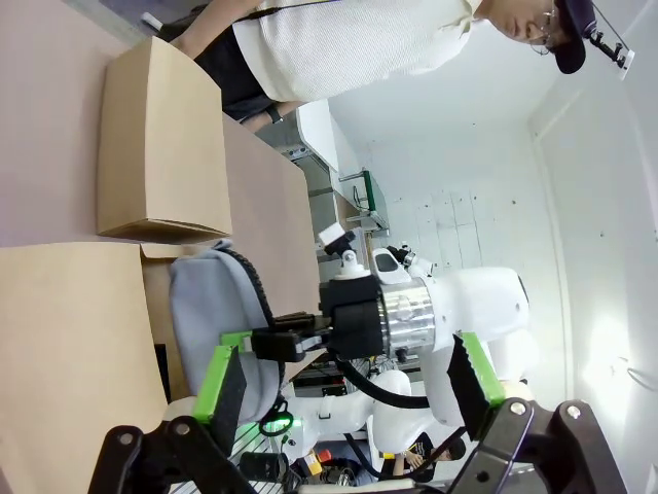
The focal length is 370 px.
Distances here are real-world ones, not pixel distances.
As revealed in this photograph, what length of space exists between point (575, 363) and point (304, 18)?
3.258 meters

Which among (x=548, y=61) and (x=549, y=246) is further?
(x=549, y=246)

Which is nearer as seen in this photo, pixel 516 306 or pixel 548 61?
pixel 516 306

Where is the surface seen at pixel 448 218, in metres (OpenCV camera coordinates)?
(1.099, -0.309, 3.289)

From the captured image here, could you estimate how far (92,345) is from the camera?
10.24 inches

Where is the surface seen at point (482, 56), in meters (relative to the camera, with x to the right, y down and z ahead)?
(1.083, -1.381, 2.219)

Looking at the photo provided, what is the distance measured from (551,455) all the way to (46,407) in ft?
0.985

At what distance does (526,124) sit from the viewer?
3087mm

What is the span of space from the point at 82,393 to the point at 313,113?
61.47 inches

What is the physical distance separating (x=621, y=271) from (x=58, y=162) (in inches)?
107.51

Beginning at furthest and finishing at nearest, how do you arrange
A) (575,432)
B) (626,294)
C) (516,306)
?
(626,294), (516,306), (575,432)

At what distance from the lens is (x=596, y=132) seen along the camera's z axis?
6.510ft

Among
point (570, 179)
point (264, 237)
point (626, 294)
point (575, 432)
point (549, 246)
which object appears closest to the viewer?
point (575, 432)

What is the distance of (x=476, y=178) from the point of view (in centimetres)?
322.7

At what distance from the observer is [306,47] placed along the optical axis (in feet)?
2.338

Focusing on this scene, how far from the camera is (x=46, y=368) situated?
0.689 ft

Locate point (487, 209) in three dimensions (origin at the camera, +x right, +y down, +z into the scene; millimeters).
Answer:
(1446, -391, 3170)

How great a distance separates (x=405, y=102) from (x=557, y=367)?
2.688m

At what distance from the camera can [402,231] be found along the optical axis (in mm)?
3427

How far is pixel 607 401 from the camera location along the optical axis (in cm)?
203.7

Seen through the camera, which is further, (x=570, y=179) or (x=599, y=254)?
(x=570, y=179)

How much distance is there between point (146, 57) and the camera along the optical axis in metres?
0.371

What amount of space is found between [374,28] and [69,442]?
821 millimetres
